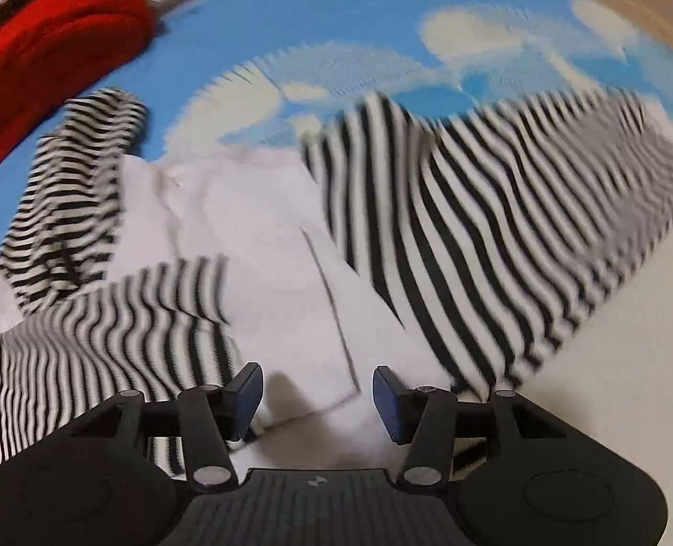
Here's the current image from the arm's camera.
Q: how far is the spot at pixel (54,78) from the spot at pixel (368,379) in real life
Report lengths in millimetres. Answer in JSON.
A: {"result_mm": 753}
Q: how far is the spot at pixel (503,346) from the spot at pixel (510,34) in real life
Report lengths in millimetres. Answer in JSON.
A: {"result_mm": 380}
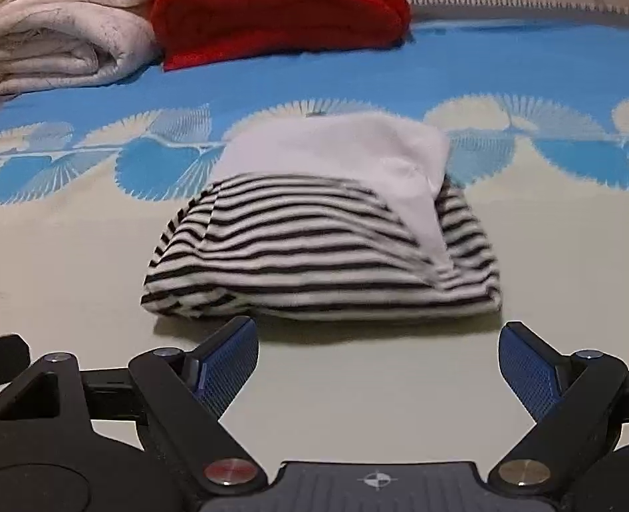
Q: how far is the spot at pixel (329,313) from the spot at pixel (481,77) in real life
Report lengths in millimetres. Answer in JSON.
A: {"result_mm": 649}
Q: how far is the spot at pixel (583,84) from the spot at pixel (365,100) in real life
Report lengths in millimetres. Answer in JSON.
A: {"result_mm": 405}
